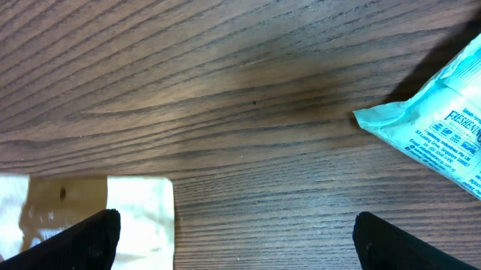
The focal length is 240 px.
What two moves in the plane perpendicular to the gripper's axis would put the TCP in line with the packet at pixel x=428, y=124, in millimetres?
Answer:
To line the gripper up with the packet at pixel x=428, y=124 in its own frame, it should move 72 mm to the right and 36 mm up.
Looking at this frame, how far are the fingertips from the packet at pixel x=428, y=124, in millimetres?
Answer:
Distance is 82 mm.
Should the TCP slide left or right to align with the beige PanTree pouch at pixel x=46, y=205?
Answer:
Easy: left.
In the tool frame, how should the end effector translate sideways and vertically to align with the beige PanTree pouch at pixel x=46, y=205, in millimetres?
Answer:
The gripper should go 146 mm to the left and 54 mm down.
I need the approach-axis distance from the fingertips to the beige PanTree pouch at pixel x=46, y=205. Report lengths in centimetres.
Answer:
7.1 cm.
